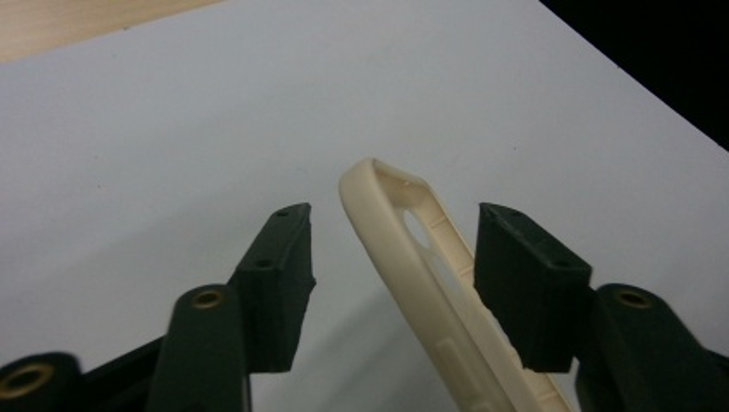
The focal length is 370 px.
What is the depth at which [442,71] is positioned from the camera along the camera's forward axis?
0.332 m

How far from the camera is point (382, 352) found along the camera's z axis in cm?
21.0

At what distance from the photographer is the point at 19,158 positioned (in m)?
0.211

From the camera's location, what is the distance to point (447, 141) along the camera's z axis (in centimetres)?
29.6

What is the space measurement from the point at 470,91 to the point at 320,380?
0.857ft

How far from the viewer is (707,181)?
0.344 metres

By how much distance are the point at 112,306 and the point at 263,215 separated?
0.091 m

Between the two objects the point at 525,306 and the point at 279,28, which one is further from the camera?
the point at 279,28

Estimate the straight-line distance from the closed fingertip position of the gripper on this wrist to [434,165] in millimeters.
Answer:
178

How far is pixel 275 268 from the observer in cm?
7.0

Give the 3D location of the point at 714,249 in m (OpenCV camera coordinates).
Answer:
(0.293, 0.036, 0.310)

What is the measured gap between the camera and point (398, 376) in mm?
206

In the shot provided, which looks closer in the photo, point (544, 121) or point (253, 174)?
point (253, 174)

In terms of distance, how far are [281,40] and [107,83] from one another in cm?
13.0

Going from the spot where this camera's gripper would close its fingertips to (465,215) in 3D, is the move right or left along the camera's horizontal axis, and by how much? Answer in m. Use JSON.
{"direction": "right", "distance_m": 0.063}

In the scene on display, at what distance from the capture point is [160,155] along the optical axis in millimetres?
233

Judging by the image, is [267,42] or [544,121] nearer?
[267,42]

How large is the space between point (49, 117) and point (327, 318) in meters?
0.210

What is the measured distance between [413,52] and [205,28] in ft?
0.573

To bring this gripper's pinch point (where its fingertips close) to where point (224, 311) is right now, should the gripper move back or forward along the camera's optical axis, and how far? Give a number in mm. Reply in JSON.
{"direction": "back", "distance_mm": 51}

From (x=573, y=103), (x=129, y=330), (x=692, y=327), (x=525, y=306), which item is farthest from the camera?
(x=573, y=103)

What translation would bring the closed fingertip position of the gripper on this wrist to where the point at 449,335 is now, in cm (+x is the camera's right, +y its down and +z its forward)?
(0.7, 1.8, -3.9)

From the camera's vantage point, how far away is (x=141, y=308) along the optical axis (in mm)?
192

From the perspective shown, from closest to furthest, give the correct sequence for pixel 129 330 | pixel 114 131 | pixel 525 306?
pixel 525 306
pixel 129 330
pixel 114 131

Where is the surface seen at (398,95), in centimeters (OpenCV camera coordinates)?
(2.8, -9.1, 30.6)

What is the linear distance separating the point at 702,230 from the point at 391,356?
300 mm

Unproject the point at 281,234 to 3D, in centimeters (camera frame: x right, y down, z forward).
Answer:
(-1.9, 0.6, 8.5)
